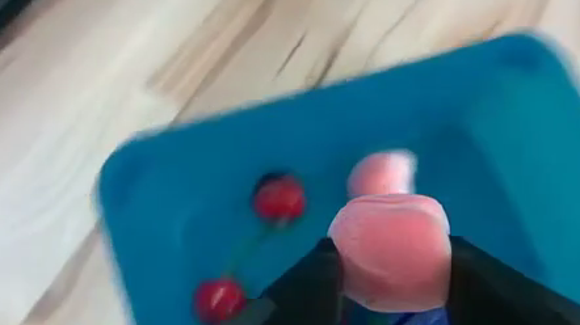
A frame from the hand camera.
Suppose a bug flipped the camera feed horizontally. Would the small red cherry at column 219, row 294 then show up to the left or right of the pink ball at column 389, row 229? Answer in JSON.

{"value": "right"}

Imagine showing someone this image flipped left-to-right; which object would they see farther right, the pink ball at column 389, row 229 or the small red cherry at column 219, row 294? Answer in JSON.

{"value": "the small red cherry"}

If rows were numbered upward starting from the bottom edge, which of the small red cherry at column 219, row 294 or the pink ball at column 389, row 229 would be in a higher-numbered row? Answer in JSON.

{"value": "the pink ball"}

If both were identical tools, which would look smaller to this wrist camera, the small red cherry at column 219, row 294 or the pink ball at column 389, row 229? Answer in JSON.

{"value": "the small red cherry"}

